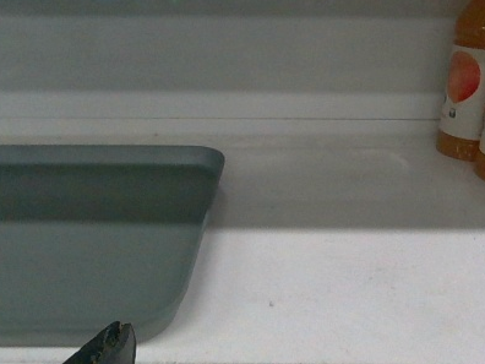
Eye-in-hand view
> Please estimate how far the white shelf board @ (x=368, y=287) lies ahead of the gripper tips along its pointing axis. Tell me briefly.
Around 16.7 centimetres forward.
> Which direction, left or right, aligns the end effector with the white shelf board @ (x=368, y=287)? Tell me briefly.
Confirmed: right.
